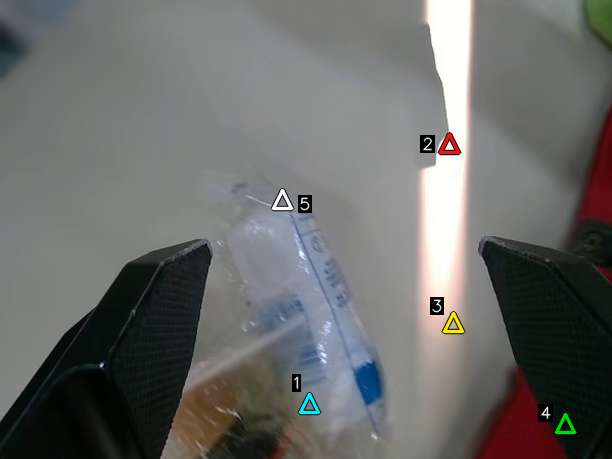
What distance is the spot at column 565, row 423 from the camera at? The camera sees the spot at column 565, row 423 at a depth of 7.0 centimeters.
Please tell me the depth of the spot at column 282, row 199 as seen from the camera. The distance between the lens and the spot at column 282, row 199 is 13.4 centimeters.
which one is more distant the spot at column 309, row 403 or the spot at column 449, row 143 Of the pair the spot at column 309, row 403 and the spot at column 449, row 143, the one farther out is the spot at column 449, row 143.
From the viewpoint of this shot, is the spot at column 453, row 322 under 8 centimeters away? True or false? false
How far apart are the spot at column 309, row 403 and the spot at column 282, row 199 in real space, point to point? The spot at column 309, row 403 and the spot at column 282, row 199 sit about 6.5 centimeters from each other.
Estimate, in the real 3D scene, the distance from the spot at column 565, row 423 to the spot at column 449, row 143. The Euclidean distance from the spot at column 565, row 423 to the spot at column 449, row 143 measures 10.8 centimeters.
